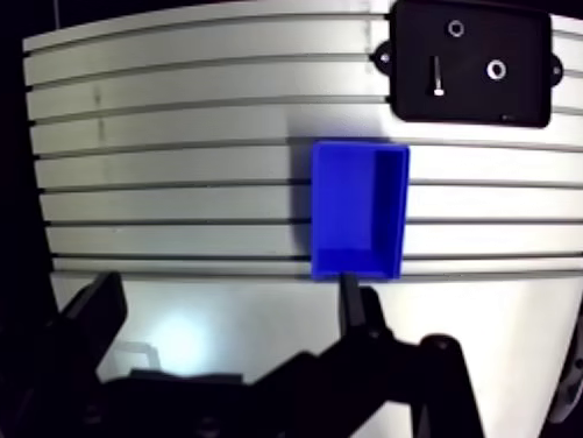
Query: Checking: how far is the spot at (97, 256) from my camera right now?
A) 4.9 inches
B) 10.8 inches
C) 51.7 inches
D) 23.6 inches
Result: D)
Query: Checking: how far is the spot at (349, 119) from my camera right now?
A) 20.3 inches
B) 12.6 inches
Result: A)
Query: Checking: how far is the spot at (440, 224) from my camera right now?
A) 12.5 inches
B) 21.5 inches
Result: B)
Query: Checking: how far is the spot at (213, 374) from my camera right now?
A) 12.5 inches
B) 24.3 inches
Result: B)
Query: Checking: how far is the spot at (421, 99) from my camera right now?
A) 19.5 inches
B) 11.5 inches
Result: A)
Query: Checking: how far is the spot at (412, 296) from my camera right now?
A) 10.8 inches
B) 22.2 inches
Result: B)
Query: Estimate the camera's range to the spot at (120, 228).
A) 5.0 inches
B) 2.3 inches
C) 22.9 inches
D) 10.7 inches
Result: C)
Query: what is distance between the spot at (213, 374) and the spot at (421, 99)
A) 18.5 inches
B) 38.0 inches
Result: A)
